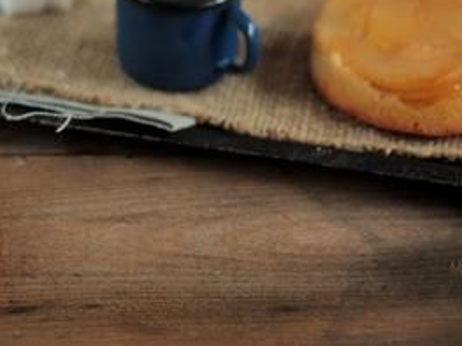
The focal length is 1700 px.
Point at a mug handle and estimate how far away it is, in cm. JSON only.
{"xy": [248, 41], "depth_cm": 85.1}
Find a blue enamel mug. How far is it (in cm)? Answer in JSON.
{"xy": [180, 18], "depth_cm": 83.4}
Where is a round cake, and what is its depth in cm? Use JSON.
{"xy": [425, 53], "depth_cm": 83.4}
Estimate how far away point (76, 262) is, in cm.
76.6
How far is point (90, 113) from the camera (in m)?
0.829
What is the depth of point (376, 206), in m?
0.803
